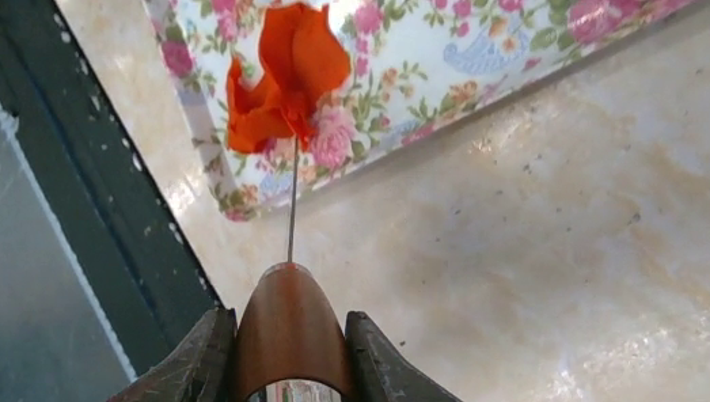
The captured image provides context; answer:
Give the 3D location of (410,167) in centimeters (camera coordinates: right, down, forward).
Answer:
(2.9, -1.7, 32.3)

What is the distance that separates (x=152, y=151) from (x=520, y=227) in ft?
0.889

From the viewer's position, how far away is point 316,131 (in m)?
0.349

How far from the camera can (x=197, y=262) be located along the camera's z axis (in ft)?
1.372

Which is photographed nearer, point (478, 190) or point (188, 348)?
point (188, 348)

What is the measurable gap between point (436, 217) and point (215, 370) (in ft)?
0.750

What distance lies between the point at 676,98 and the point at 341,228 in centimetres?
17.9

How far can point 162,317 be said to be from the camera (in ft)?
1.431

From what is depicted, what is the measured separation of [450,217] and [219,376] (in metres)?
0.229

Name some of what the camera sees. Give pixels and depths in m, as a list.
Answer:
- black rail (71, 188): 0.474 m

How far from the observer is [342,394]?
10.4 cm

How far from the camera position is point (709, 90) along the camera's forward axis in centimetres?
25.4

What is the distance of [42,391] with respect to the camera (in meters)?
0.534

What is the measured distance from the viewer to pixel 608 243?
27.7cm

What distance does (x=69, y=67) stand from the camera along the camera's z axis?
1.527 feet

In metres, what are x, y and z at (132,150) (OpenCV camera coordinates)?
(-0.171, -0.039, 0.440)

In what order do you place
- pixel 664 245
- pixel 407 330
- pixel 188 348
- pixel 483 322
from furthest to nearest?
pixel 407 330 > pixel 483 322 > pixel 664 245 > pixel 188 348
